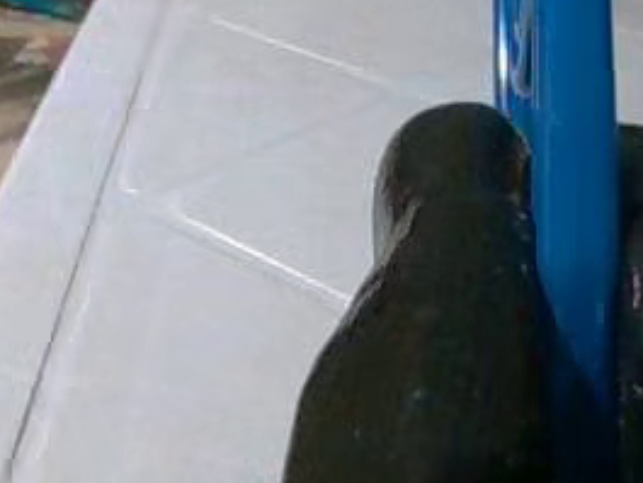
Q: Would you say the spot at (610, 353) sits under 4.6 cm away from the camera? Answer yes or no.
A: No
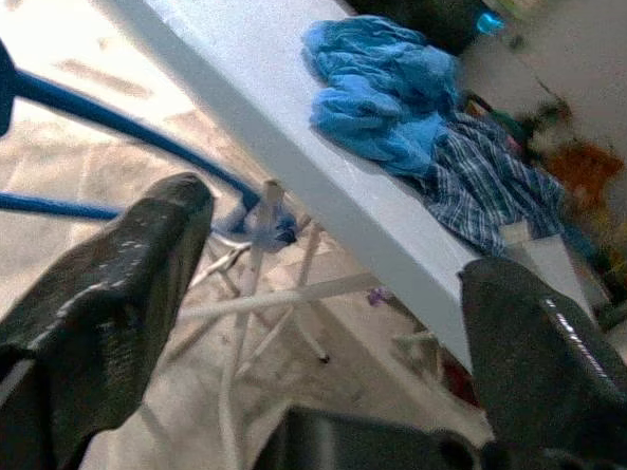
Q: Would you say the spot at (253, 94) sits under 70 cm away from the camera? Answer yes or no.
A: Yes
